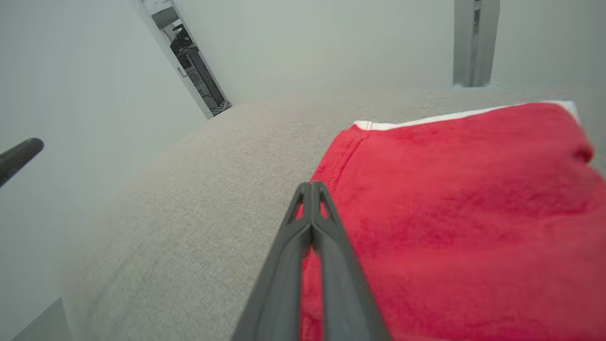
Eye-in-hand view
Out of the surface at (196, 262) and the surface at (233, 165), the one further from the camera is the surface at (233, 165).
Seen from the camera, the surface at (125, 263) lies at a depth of 10.3 inches.
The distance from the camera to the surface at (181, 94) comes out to 33.2 inches.
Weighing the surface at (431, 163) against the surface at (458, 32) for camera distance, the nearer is the surface at (431, 163).
